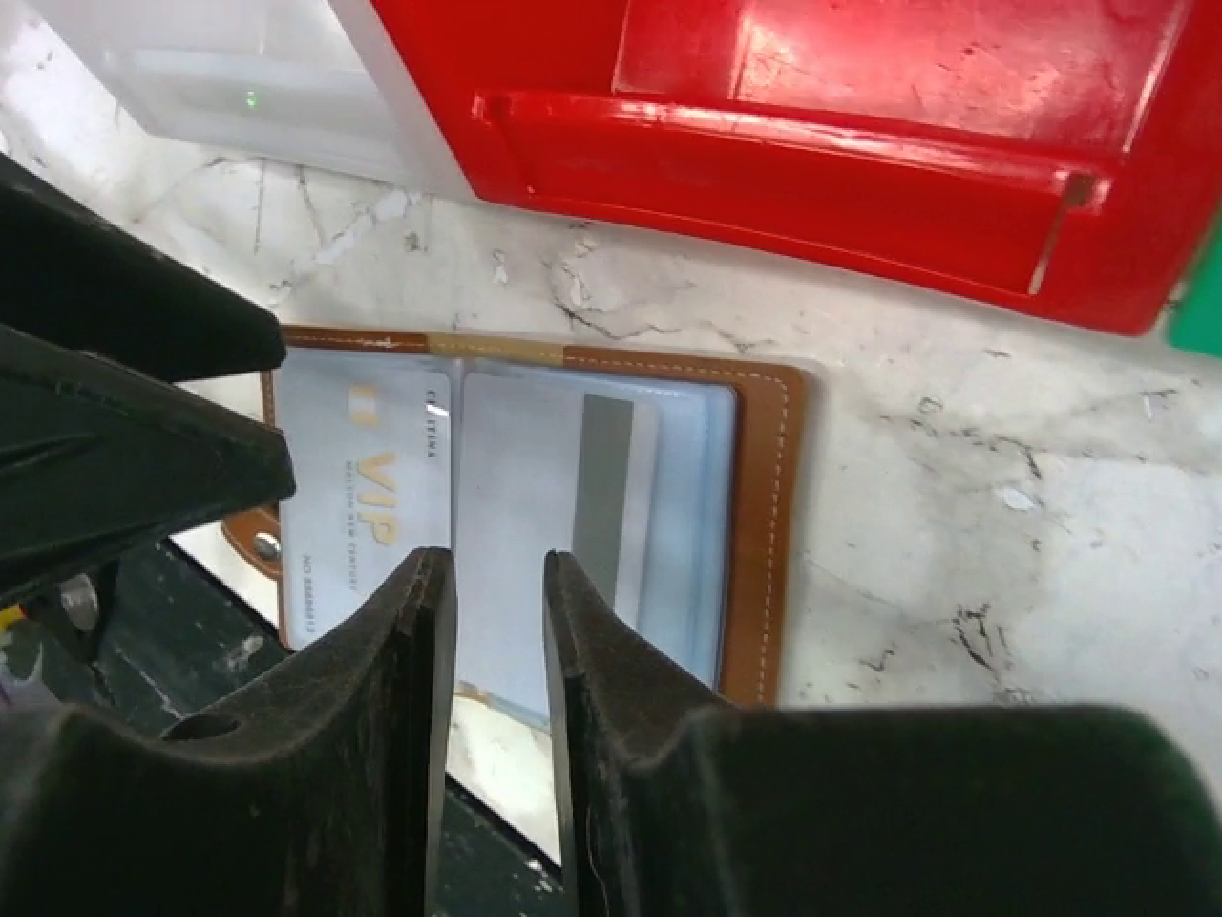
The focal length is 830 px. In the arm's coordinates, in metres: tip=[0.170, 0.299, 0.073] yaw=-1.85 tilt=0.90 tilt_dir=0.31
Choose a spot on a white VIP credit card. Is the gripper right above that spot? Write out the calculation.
White VIP credit card: at (361, 402)
Going straight down, the gripper lands at: (635, 514)
Error right in the picture ≈ -0.080 m
Error up in the picture ≈ 0.023 m
Picture right, in the arm's axes = (cos(yaw), sin(yaw)) = (cos(-1.85), sin(-1.85)) = (-0.276, -0.961)
Picture up, in the arm's axes = (-sin(yaw), cos(yaw)) = (0.961, -0.276)
Move = error right × picture right + error up × picture up = -0.080 × (-0.276, -0.961) + 0.023 × (0.961, -0.276) = (0.044, 0.071) m
New position = tip + move = (0.170, 0.299) + (0.044, 0.071) = (0.214, 0.370) m
Length of the move = √(0.044² + 0.071²) = 0.084 m
Lined up (within 0.02 m)? 0.084 ≥ 0.02, so no
